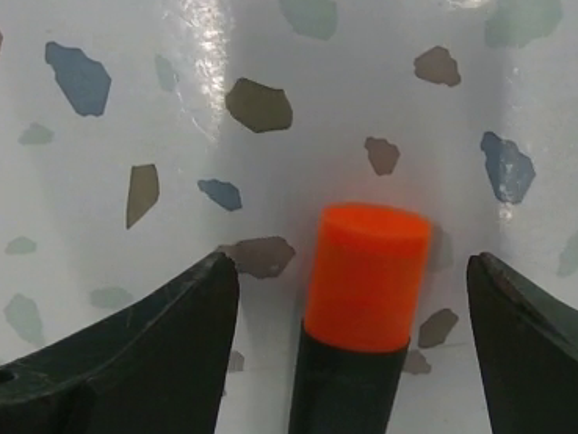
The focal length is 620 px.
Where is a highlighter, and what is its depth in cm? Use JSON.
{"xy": [372, 246], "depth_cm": 14.0}
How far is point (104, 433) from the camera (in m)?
0.07
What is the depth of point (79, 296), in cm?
16.4
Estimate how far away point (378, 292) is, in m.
0.14
